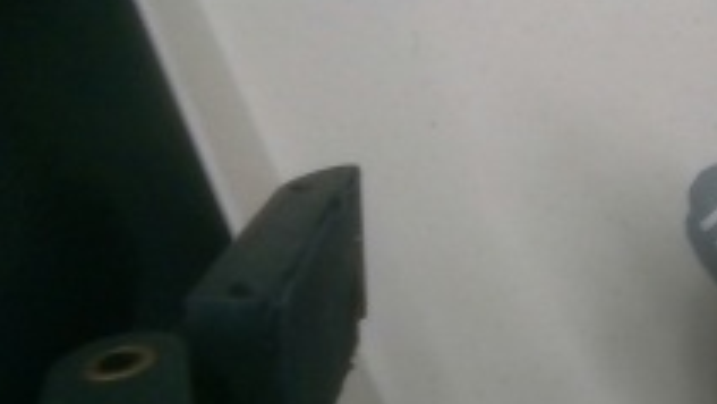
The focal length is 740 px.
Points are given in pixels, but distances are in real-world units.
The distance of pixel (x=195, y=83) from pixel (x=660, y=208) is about 107 millimeters.
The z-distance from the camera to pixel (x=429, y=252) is 151 millimeters.
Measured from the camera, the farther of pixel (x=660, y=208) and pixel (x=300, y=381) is pixel (x=660, y=208).
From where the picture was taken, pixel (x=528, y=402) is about 137 millimeters away.
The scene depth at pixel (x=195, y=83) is 177 millimeters.
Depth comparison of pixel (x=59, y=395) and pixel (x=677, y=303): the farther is pixel (x=677, y=303).
